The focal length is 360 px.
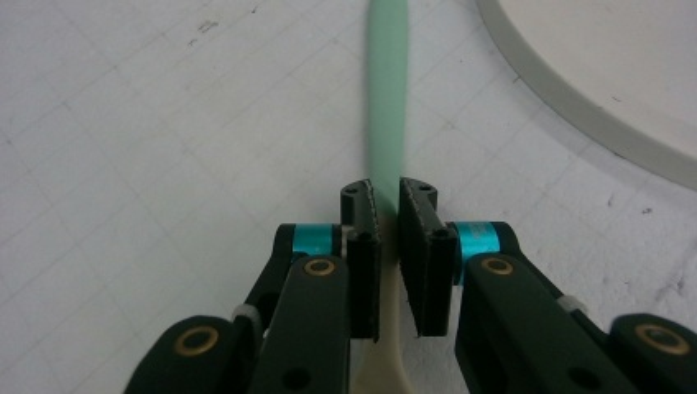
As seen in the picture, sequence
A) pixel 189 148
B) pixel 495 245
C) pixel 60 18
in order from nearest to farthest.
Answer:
1. pixel 495 245
2. pixel 189 148
3. pixel 60 18

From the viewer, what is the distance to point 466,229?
0.262 ft

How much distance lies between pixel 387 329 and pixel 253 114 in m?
0.086

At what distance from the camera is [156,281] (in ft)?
0.352

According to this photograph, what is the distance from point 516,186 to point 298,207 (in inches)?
2.67

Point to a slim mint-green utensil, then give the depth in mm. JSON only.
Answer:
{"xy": [387, 107], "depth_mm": 123}

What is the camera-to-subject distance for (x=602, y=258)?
0.100 meters

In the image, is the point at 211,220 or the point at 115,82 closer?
the point at 211,220

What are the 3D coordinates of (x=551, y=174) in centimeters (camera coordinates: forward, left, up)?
(11.0, -6.3, 0.7)

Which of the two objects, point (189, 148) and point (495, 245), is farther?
point (189, 148)

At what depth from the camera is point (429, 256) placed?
0.245 feet

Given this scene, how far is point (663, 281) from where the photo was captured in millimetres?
97

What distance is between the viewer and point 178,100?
13.2cm

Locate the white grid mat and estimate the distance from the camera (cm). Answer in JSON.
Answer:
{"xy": [150, 133], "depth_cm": 12.8}

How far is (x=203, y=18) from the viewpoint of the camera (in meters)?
0.148

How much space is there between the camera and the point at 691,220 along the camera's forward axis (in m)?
0.102

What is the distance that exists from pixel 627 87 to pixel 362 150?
8.7 cm

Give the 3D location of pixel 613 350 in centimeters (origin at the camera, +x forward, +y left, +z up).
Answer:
(5.5, -4.1, -2.4)

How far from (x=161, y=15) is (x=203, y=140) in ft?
0.226
